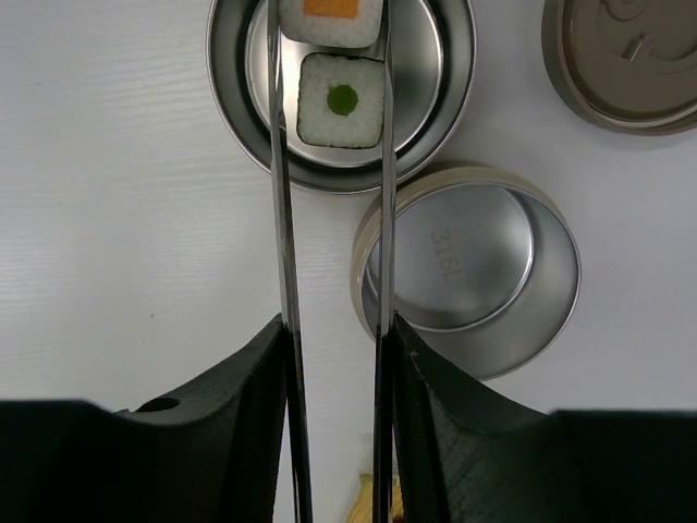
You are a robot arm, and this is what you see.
The steel bowl at (x=487, y=262) has a depth from the camera of 254 millimeters.
To fit around the steel bowl at (x=487, y=262), the fingers should spread 98 millimeters.
Measured from the camera, the white sushi roll at (x=320, y=22) is 162 millimeters away.
